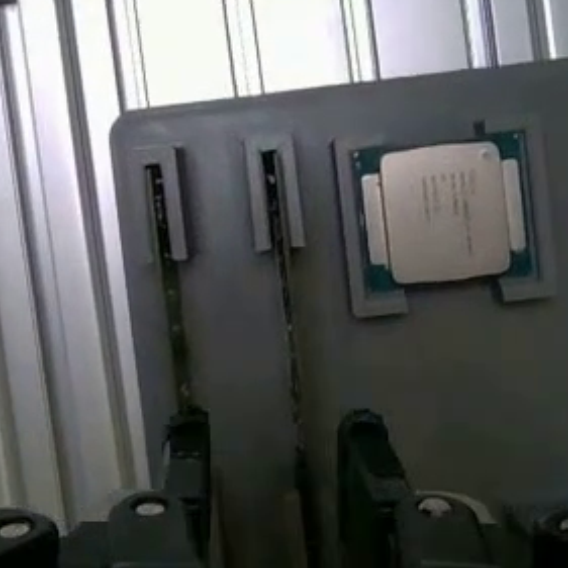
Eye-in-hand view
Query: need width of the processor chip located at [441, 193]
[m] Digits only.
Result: 0.038
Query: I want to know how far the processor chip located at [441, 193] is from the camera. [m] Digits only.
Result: 0.247
